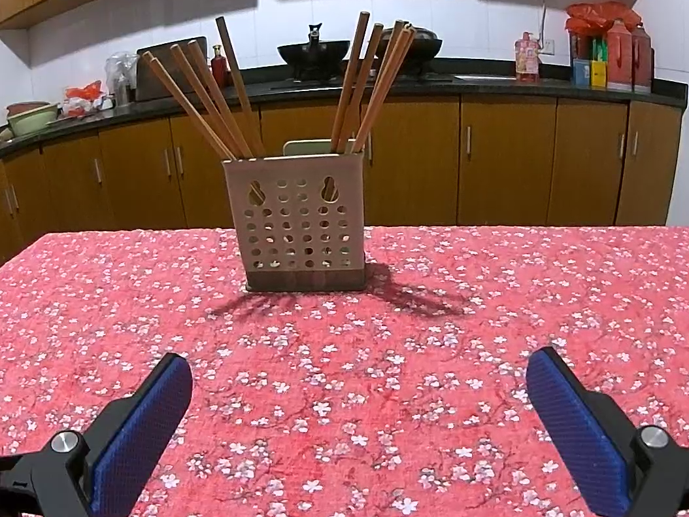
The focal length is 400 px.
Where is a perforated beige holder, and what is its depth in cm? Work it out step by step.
Pixel: (297, 210)
Edges: (234, 224), (363, 222)
Size in the image = √((363 - 234)² + (224 - 222)²) = 129 px
Physical size ≈ 13.0 cm
Distance = focal length × physical size / size in the image = 400 × 13.0 / 129 = 40.3 cm
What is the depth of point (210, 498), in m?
0.198
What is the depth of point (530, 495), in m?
0.192
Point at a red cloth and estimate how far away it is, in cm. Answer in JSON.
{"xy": [362, 455], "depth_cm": 23.3}
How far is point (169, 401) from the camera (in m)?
0.089
